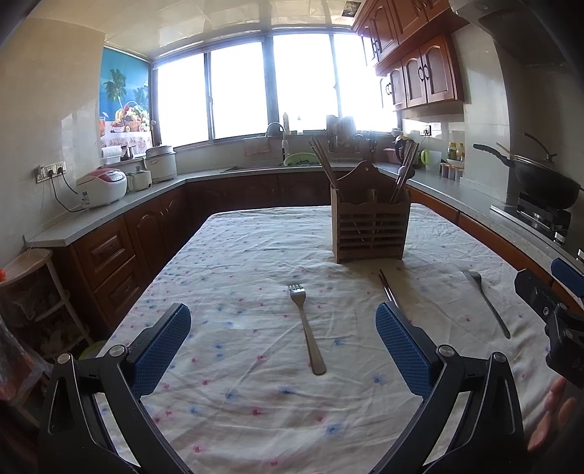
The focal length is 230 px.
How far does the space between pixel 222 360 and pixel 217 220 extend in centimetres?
54.9

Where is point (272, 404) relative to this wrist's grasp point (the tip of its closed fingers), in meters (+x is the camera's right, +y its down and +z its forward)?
(-0.008, 0.127, 0.047)

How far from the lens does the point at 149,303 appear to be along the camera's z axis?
1.083 feet

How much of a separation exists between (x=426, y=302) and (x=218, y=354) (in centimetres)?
30.5

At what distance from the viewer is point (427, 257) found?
0.402 meters

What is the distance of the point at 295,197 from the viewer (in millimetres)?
1595

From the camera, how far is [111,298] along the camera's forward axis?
82.3cm

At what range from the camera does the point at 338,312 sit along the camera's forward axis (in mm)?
299

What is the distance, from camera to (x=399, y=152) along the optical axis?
1454 mm

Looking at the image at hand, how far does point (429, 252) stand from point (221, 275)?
17.27 inches

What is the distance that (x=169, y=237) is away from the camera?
1384 mm

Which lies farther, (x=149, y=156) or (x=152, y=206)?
(x=149, y=156)

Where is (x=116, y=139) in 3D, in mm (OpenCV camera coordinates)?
(-1491, -901, 1485)

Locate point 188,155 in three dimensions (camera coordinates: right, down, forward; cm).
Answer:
(-95.2, -86.4, 207.0)

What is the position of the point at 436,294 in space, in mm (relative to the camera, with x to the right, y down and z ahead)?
(254, 91, 296)

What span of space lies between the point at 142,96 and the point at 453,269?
9.223 feet

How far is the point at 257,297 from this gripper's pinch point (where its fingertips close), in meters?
0.221

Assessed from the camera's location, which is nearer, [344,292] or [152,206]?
[344,292]

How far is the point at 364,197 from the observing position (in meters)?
0.428

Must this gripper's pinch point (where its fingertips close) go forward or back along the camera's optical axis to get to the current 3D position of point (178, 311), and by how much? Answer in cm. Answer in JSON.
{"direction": "back", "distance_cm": 3.5}

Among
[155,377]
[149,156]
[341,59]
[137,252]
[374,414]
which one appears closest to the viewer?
[155,377]

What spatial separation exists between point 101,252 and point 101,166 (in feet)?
3.101

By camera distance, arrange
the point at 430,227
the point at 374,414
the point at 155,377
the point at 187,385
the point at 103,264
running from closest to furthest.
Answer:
the point at 155,377 < the point at 374,414 < the point at 187,385 < the point at 430,227 < the point at 103,264

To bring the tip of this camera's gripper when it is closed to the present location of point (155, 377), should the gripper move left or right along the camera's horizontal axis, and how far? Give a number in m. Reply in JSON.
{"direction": "left", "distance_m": 0.050}

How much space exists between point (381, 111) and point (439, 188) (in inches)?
56.81

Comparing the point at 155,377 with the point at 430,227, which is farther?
the point at 430,227

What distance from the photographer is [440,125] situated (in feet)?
4.107
